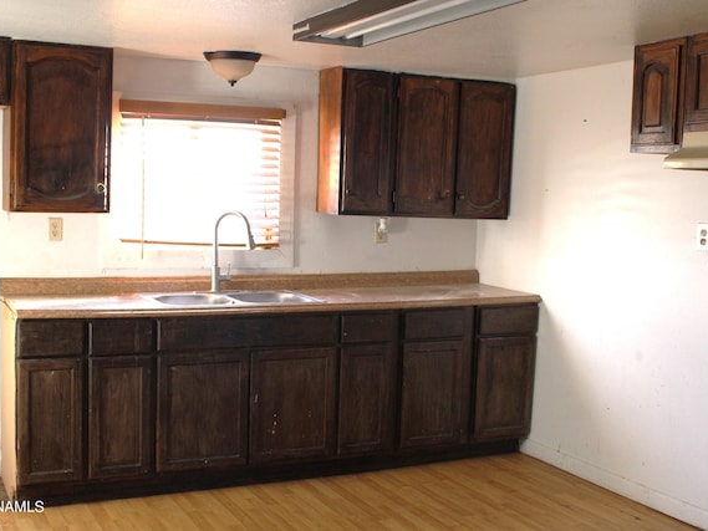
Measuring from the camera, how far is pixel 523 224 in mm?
4990

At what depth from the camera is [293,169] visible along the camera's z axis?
4.75 metres

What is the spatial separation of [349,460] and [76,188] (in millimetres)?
1861

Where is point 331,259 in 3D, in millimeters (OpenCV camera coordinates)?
(-123, -34, 4909)

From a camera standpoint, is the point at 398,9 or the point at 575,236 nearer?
the point at 398,9

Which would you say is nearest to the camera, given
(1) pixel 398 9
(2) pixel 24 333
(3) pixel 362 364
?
(1) pixel 398 9

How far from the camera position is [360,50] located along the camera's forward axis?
4.06 m

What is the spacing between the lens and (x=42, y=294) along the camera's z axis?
4.21m

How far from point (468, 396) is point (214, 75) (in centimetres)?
211

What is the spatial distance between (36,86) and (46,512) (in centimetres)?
185

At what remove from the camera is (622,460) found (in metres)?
4.31

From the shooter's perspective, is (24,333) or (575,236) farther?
(575,236)

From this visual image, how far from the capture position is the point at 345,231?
4941 mm

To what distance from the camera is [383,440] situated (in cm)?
448

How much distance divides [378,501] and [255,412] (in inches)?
27.5

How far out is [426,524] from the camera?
383 cm

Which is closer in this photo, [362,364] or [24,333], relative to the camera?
[24,333]

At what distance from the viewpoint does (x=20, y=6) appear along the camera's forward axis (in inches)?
127

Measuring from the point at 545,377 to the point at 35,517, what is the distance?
2636mm

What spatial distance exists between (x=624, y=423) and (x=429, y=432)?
96 centimetres

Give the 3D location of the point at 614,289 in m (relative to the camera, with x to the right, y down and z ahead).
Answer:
(1.27, 0.12, 4.38)

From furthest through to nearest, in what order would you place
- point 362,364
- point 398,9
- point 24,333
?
point 362,364 > point 24,333 > point 398,9

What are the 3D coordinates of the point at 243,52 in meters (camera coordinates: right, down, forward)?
(-0.52, -0.99, 4.15)
